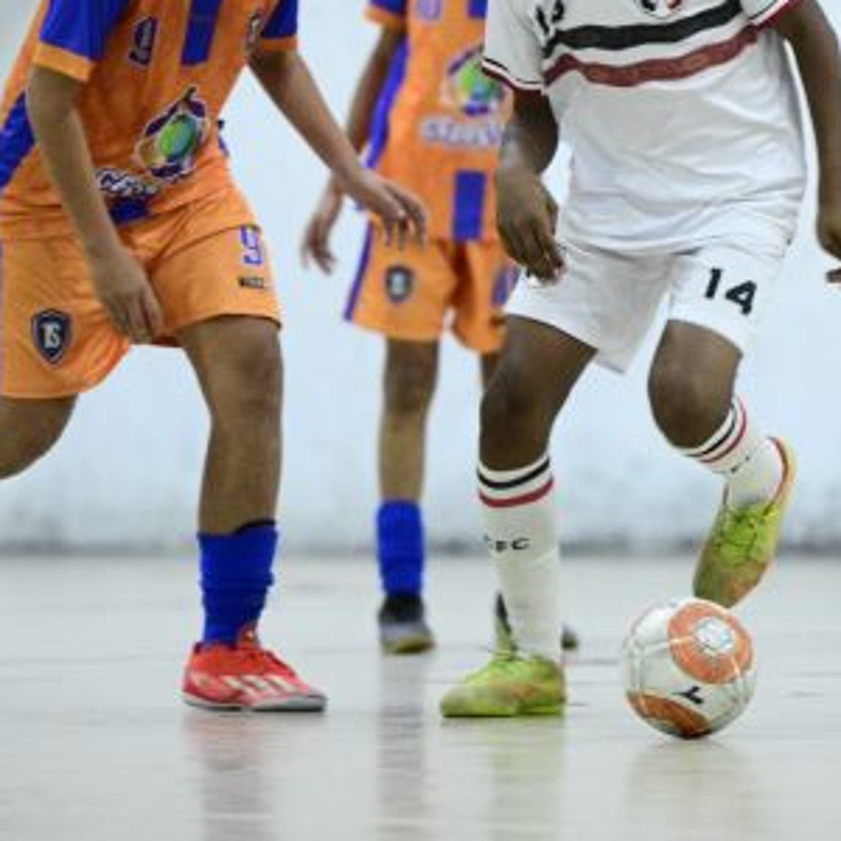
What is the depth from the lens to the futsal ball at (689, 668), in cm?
1033.6
